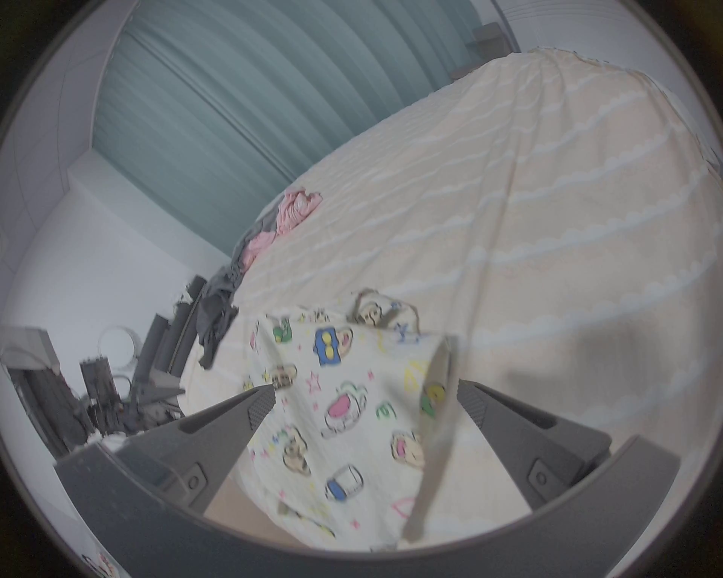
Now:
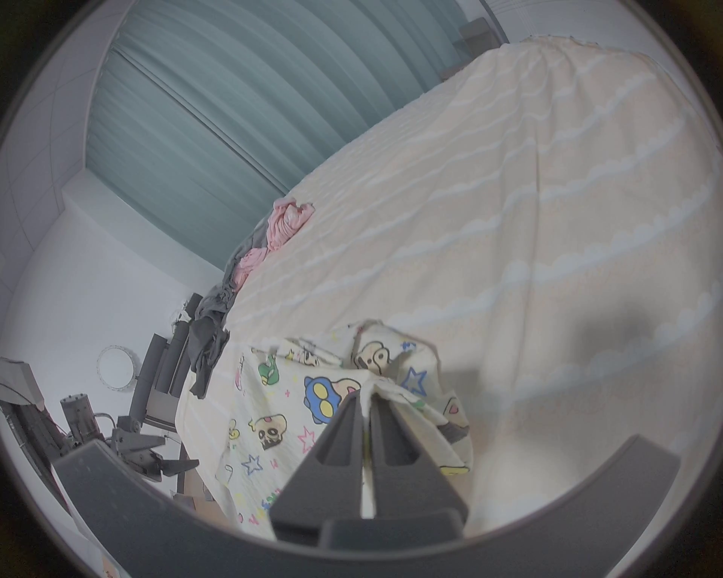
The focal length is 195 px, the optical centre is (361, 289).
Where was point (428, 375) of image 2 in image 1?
[409, 327]
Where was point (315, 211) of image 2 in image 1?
[323, 200]
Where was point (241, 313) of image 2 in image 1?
[250, 290]
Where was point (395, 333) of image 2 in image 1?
[387, 298]
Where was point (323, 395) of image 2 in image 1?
[328, 341]
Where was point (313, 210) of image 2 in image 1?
[321, 199]
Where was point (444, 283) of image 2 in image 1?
[426, 263]
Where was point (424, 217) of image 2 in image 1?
[417, 212]
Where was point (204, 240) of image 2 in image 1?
[209, 223]
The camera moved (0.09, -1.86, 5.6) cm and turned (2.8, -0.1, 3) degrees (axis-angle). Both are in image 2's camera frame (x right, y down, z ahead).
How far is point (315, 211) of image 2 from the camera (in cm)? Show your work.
Match in image 1: (323, 200)
Lens distortion: small
Without the rotation = (323, 200) rotated by (-2.8, 0.1, -3) degrees = (320, 213)
Parallax in x = 320 − 315 = 5 px, too small to triangulate
Depth ≈ 54.8 cm
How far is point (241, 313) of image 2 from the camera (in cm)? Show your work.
Match in image 1: (250, 290)
Lens distortion: too large to triangulate
Depth ≈ 52.6 cm
